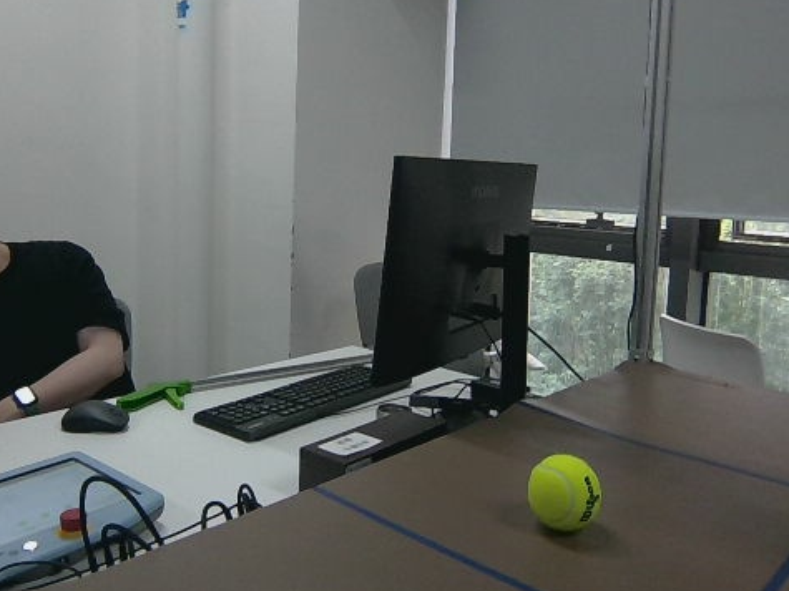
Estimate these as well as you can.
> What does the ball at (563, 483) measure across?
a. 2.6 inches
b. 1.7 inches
a.
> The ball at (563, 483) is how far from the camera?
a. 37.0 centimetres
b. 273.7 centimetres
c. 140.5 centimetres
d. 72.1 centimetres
d.
